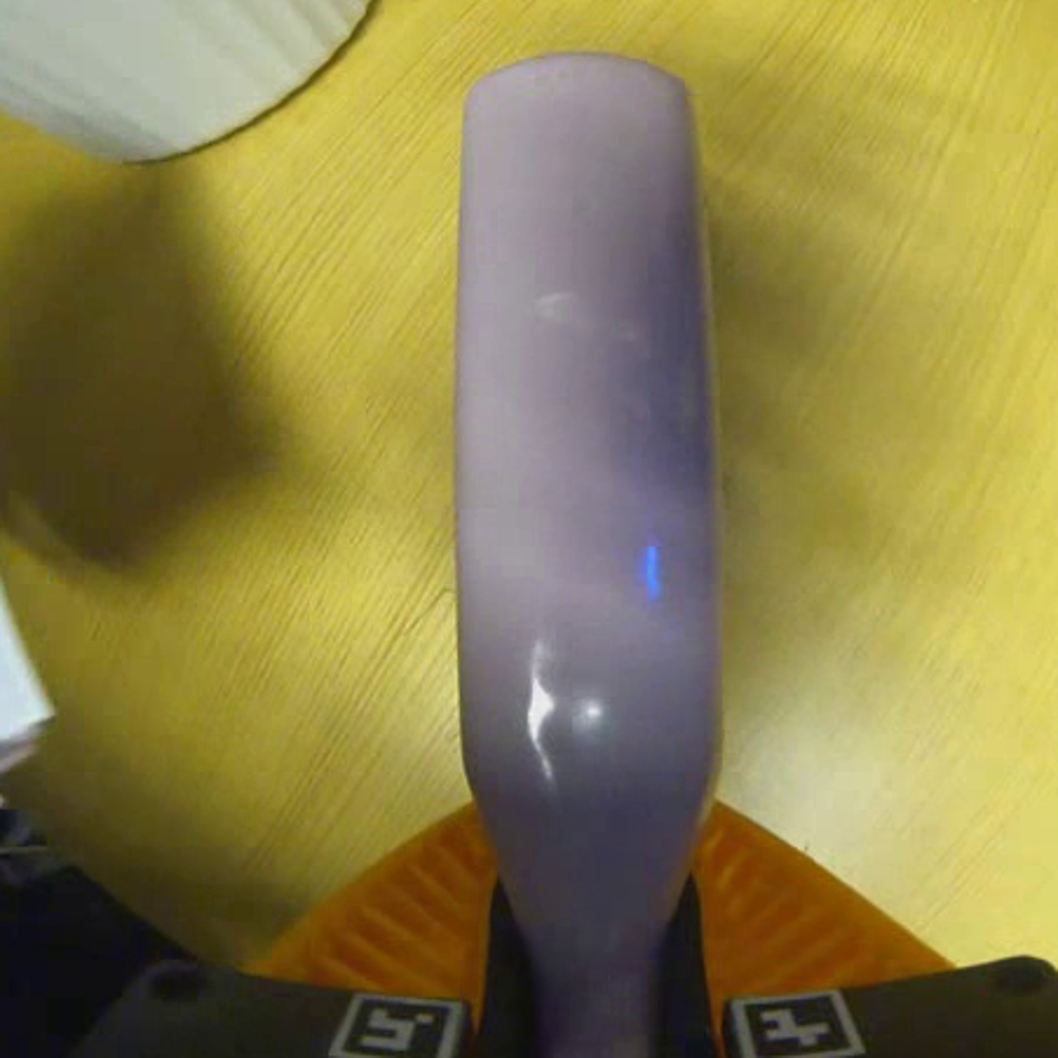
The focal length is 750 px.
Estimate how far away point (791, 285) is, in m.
0.138
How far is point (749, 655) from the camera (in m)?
0.141
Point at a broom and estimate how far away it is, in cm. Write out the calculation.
Position in the image: (585, 468)
Opposite edges: (461, 689), (719, 682)
Span in the image = √((719 − 461)² + (689 − 682)²) = 258 px
Real span ≈ 3.2 cm
Depth = focal length × real span ÷ span in the image = 750 × 3.2 ÷ 258 = 9.3 cm
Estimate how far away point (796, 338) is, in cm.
13.9
